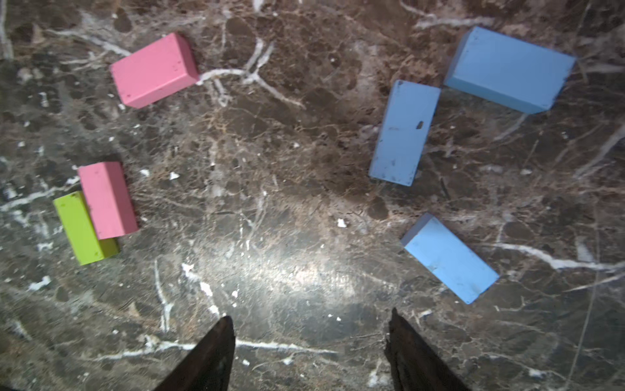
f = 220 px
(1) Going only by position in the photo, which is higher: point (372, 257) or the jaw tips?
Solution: point (372, 257)
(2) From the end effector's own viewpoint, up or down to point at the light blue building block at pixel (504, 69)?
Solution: up
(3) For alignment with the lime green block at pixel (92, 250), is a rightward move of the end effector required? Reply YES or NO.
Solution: NO
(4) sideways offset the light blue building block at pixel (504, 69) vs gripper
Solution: 117 mm right
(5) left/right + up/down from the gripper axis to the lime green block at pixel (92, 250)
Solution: 196 mm left; 37 mm down
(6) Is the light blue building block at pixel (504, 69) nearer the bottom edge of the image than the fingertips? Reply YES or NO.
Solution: NO
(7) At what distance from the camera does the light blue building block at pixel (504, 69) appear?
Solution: 133 mm
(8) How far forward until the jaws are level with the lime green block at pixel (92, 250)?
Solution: 93 mm
